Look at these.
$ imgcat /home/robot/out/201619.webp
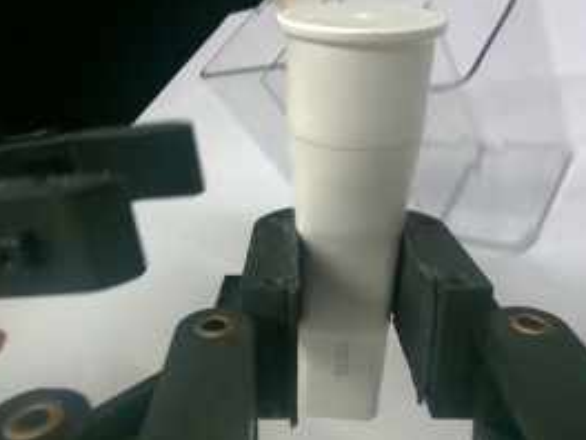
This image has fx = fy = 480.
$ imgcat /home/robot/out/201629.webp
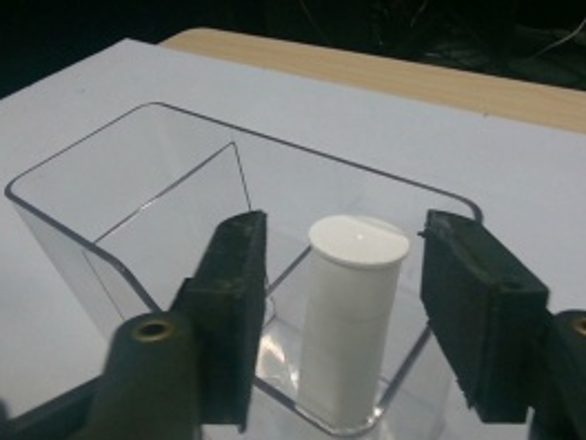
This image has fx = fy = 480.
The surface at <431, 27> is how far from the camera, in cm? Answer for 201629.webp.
166.8
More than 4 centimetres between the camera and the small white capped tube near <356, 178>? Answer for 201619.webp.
yep
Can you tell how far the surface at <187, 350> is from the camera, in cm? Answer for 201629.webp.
6.3
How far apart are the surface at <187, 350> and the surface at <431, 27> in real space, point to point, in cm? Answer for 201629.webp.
181.5
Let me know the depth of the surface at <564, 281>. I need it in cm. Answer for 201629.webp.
21.3
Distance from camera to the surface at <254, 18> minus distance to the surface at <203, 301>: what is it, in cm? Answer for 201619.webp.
-5.5
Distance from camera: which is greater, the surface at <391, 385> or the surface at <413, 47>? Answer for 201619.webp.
surface at <391, 385>
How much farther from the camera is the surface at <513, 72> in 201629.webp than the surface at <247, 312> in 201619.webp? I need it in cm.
135.8
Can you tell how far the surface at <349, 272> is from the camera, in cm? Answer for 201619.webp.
8.9
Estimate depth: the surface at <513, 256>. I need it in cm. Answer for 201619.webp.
19.2
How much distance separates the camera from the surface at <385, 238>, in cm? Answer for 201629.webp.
12.7
